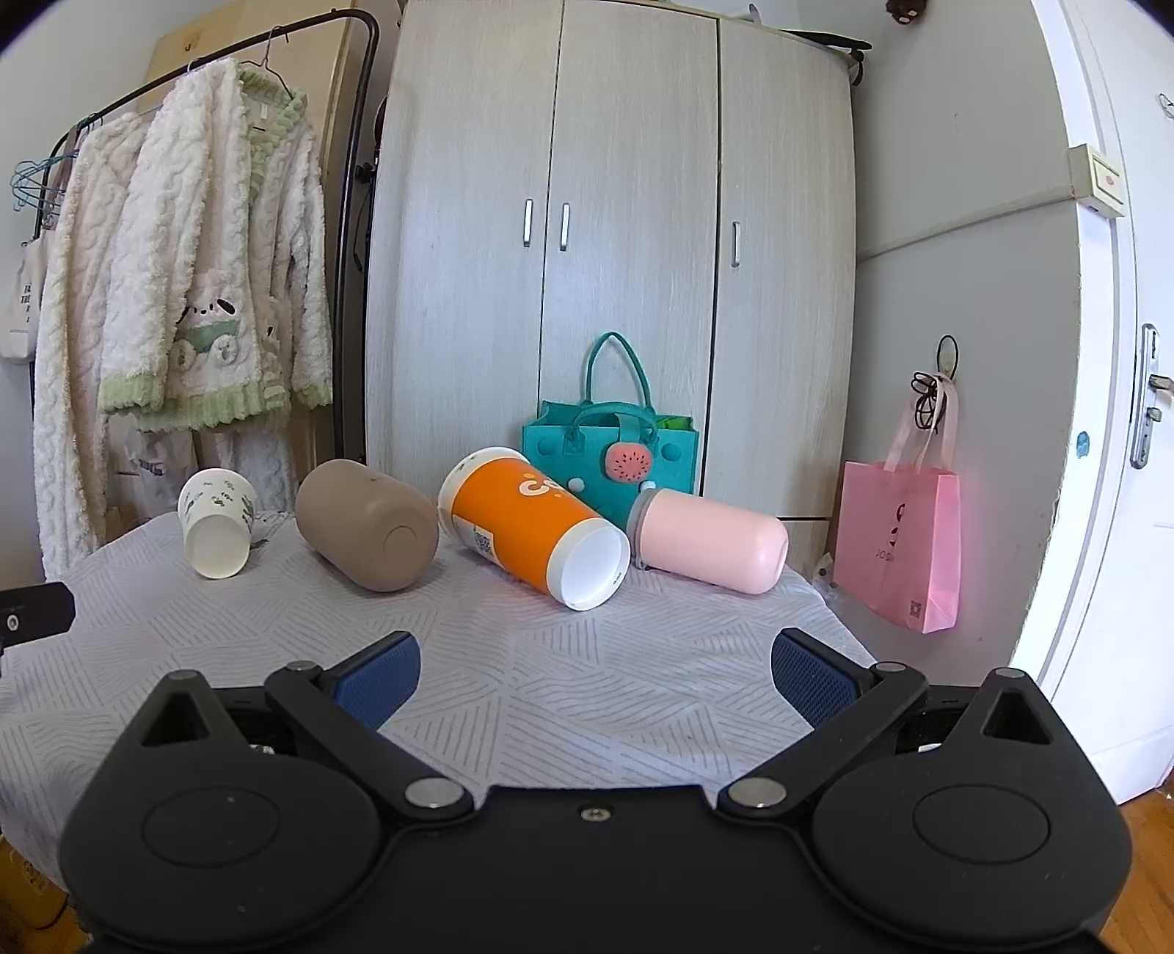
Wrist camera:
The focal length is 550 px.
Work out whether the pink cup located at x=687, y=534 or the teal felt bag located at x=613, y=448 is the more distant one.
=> the teal felt bag
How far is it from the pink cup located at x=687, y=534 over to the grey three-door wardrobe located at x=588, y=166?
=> 90.5cm
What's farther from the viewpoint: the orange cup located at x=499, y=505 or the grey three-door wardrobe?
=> the grey three-door wardrobe
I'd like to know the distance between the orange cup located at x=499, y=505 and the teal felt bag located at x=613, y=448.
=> 53.4cm
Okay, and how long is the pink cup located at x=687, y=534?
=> 12.0cm
